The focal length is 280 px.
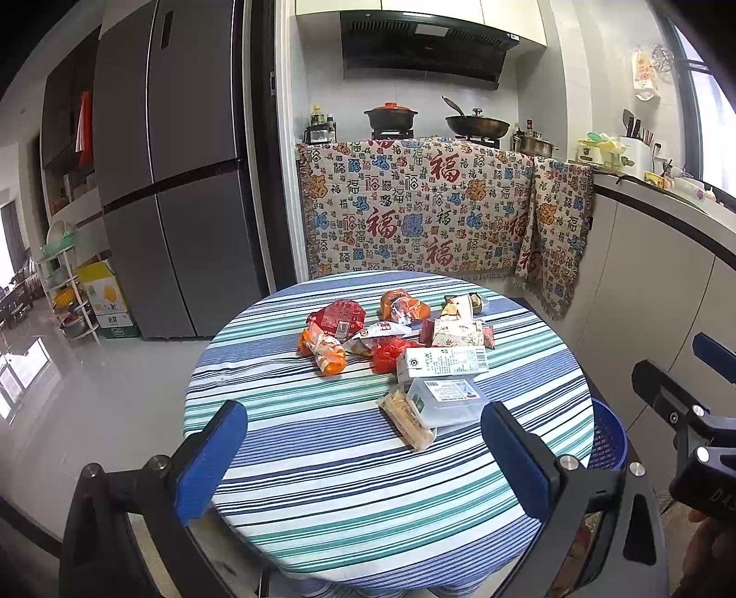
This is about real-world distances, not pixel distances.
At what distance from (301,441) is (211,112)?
1110mm

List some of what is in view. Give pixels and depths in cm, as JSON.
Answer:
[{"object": "red pouch", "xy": [338, 315], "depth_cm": 46.6}, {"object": "white carton", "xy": [442, 361], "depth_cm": 33.9}, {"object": "beige wrapper", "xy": [407, 419], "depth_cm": 30.6}, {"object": "orange pouch", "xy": [403, 306], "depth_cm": 49.5}, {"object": "patterned packet", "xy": [458, 331], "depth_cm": 40.5}, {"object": "orange bag", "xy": [324, 350], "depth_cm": 39.9}]

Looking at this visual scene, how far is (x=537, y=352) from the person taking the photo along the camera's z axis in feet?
1.38

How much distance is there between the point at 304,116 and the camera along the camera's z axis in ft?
3.32

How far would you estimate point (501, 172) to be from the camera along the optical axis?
91.9 cm

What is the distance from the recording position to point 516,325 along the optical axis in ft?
1.61

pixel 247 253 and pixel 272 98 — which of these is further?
pixel 247 253

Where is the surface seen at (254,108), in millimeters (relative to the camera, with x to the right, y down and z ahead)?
(-375, -726, 723)

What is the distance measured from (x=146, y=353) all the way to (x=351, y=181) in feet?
4.65

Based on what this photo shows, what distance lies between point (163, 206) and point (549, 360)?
1.37 meters

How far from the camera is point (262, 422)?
325 millimetres

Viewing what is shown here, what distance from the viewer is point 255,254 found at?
1.05 m

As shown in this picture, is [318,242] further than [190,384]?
Yes

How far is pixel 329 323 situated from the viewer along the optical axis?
464 mm

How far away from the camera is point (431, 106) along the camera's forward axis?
124.8 centimetres

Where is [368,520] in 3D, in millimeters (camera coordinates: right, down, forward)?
(6, 196, 221)

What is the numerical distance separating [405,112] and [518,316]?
3.483 feet

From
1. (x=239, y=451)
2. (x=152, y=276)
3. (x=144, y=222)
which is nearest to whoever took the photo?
(x=239, y=451)
